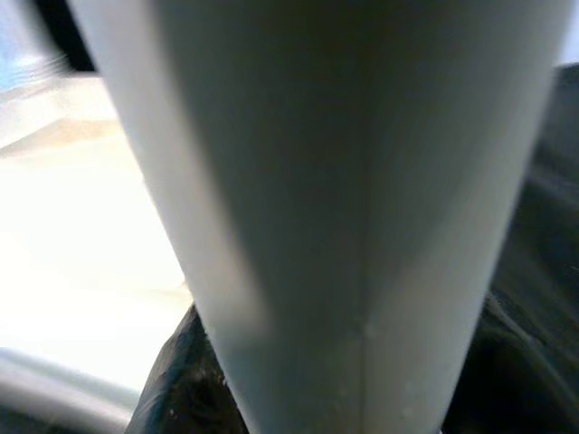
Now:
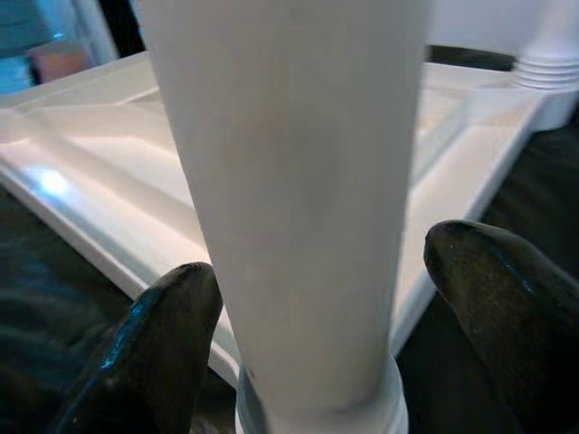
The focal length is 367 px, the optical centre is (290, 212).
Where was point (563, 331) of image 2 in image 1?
on the gripper
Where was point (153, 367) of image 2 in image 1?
on the gripper
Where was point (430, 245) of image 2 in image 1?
on the gripper
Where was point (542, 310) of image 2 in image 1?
on the gripper
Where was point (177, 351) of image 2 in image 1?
on the gripper
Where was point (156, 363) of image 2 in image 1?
on the gripper
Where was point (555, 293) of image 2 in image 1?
on the gripper
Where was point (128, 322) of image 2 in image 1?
on the gripper
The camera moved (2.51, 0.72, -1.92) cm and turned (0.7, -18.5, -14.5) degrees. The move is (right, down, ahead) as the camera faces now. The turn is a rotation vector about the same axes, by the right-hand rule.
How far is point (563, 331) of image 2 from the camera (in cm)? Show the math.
Match in image 1: it moves with the camera, so can't triangulate
Estimated depth ≈ 5.7 cm
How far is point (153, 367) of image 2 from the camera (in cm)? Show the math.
Match in image 1: it moves with the camera, so can't triangulate
Estimated depth ≈ 6.7 cm
